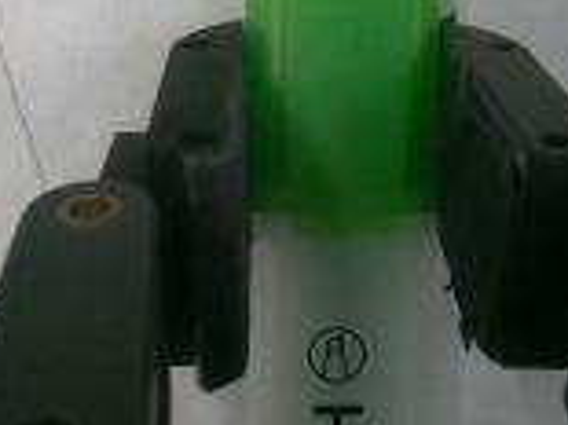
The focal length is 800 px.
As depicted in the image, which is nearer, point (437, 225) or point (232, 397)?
point (437, 225)

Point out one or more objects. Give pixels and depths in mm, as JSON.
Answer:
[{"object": "green cap", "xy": [342, 60], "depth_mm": 87}]

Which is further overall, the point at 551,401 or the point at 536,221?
the point at 551,401

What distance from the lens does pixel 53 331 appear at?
0.062m

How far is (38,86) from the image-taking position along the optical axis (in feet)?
0.363

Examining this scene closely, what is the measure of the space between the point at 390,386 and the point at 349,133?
32 mm

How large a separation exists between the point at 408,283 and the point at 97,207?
0.040 meters

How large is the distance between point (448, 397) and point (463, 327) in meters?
0.021

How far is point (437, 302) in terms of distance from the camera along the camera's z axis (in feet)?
0.335

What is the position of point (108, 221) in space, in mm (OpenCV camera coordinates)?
(-16, 1, 75)

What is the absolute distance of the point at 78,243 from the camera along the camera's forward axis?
7.2 cm

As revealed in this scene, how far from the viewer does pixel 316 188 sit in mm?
90

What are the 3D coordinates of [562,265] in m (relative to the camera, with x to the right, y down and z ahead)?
(0.028, 0.005, 0.080)

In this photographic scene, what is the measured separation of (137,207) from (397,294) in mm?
36

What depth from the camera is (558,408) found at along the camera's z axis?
114 millimetres

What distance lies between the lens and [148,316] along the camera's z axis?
64 mm

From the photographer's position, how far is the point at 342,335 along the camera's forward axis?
95 mm

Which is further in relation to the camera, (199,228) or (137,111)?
(137,111)
